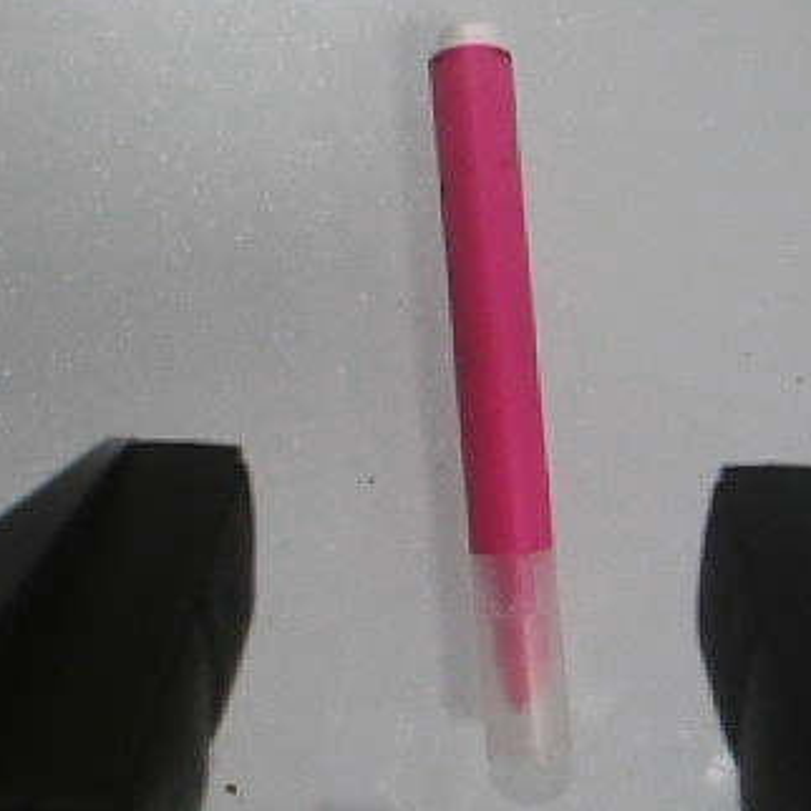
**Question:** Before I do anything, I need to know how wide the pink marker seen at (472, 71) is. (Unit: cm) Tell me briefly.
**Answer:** The pink marker seen at (472, 71) has a width of 1.4 cm.

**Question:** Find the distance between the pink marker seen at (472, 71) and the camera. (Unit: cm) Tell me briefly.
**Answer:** In camera coordinates, the pink marker seen at (472, 71) has a depth of 22.6 cm.

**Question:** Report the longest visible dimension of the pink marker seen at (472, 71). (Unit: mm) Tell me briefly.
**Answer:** Physically, the pink marker seen at (472, 71) is about 142 mm in length.

